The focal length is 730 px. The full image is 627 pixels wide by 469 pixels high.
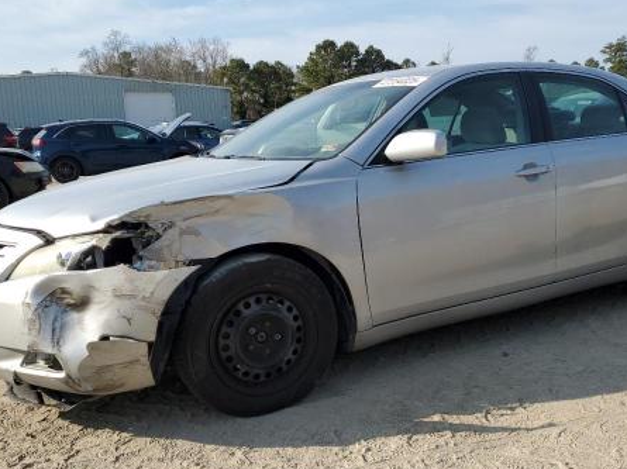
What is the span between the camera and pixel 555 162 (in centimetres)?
422

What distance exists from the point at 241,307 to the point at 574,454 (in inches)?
61.6

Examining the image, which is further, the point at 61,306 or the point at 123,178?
the point at 123,178

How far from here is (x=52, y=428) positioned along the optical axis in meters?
3.54

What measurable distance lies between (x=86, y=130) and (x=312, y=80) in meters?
36.7

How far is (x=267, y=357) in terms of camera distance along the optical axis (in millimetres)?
3422

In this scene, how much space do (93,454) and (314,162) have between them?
1.69m

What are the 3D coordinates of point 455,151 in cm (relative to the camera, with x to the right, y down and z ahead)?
(78, -46, 398)

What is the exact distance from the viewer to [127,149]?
19.6m

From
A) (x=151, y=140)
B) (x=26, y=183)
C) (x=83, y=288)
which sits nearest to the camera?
(x=83, y=288)

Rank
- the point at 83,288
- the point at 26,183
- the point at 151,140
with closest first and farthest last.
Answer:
the point at 83,288 < the point at 26,183 < the point at 151,140

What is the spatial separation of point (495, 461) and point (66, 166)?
18.3 metres

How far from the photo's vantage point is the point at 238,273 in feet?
10.8

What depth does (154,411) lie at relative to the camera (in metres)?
3.63

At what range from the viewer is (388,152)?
12.1 ft

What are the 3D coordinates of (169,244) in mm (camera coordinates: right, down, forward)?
(-621, 43, 3233)

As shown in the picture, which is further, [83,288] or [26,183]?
[26,183]

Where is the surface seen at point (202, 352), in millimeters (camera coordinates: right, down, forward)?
(-489, 523, 3277)

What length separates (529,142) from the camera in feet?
13.9

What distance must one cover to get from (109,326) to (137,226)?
44cm

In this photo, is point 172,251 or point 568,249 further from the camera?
point 568,249

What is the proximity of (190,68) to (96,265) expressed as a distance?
247ft

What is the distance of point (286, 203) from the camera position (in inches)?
136
